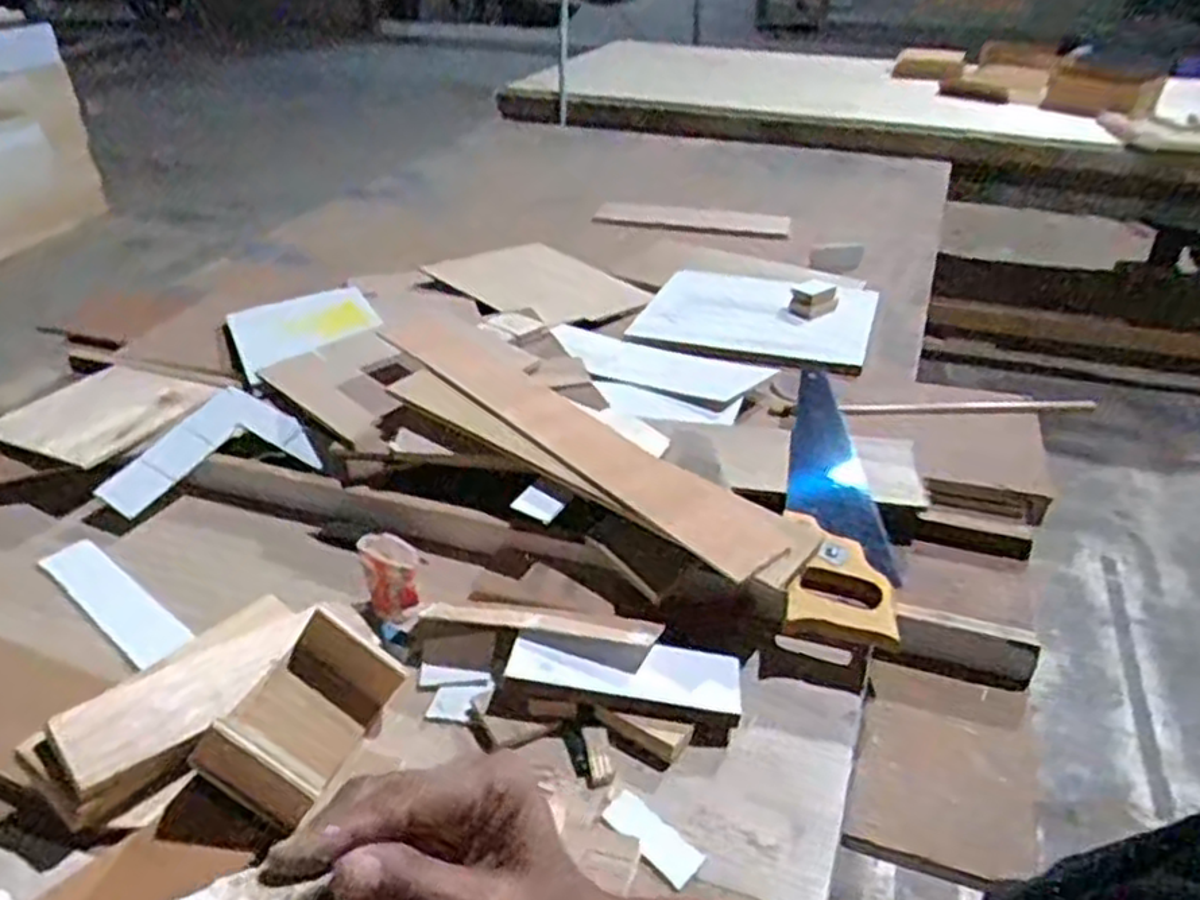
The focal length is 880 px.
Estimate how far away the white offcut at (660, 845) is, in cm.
61.5
